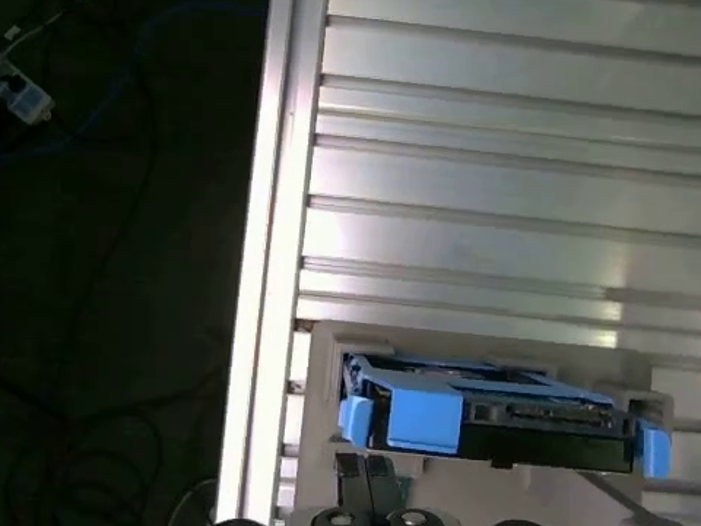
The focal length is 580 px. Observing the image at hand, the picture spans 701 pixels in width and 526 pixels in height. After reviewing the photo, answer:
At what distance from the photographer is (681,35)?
1.271 ft

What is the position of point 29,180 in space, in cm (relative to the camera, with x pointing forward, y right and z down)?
(117.0, -66.7, -17.2)

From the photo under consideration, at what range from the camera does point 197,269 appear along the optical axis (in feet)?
3.909

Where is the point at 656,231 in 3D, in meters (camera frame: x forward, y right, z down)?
(0.382, 0.200, -0.021)

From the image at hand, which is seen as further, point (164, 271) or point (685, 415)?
point (164, 271)

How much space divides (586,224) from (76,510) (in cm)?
119.5

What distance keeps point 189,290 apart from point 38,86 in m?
0.527

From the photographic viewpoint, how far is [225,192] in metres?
1.200

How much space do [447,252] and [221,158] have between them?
0.917 metres

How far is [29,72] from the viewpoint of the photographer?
3.854 feet

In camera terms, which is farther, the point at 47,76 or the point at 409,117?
the point at 47,76

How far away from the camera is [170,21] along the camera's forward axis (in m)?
1.203

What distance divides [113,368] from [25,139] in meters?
0.512

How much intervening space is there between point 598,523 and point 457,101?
255mm

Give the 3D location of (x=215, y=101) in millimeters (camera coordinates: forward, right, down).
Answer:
(1205, -285, -341)

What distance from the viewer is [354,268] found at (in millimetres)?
372

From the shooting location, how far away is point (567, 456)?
0.217 meters

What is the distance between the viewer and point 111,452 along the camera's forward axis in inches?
46.21

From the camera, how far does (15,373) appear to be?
1160 millimetres

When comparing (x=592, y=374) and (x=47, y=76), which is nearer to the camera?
(x=592, y=374)

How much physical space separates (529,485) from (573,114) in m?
0.240
